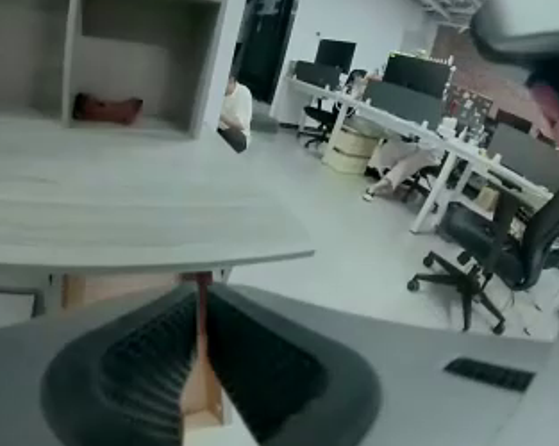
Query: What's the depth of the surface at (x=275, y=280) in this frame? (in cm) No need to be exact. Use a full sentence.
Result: In this image, the depth of the surface at (x=275, y=280) is roughly 130 cm.
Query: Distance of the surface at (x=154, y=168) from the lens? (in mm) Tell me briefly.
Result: The surface at (x=154, y=168) sits 348 mm from the camera.
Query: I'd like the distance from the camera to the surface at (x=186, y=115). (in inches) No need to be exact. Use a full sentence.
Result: Along the camera's viewing axis, the surface at (x=186, y=115) is 20 in out.
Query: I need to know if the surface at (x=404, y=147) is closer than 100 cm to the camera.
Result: no
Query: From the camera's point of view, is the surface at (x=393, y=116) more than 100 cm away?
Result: yes
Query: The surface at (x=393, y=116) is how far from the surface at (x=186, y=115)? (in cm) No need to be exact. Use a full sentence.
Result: The vector from the surface at (x=186, y=115) to the surface at (x=393, y=116) has a length of 222 cm.
